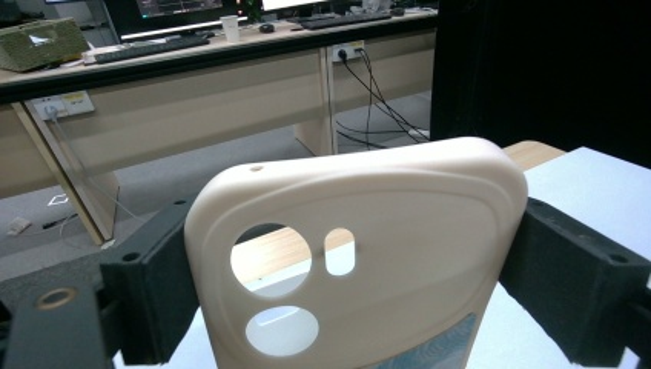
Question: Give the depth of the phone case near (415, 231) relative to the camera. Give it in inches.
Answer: 3.1 inches

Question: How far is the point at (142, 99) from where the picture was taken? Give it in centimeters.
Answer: 136.6 centimeters

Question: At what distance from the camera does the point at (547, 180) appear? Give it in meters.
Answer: 0.513 meters

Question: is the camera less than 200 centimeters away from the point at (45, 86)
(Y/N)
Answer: Y

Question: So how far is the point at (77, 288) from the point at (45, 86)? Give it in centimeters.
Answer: 112.8 centimeters

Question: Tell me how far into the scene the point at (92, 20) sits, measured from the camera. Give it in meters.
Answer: 4.321 meters

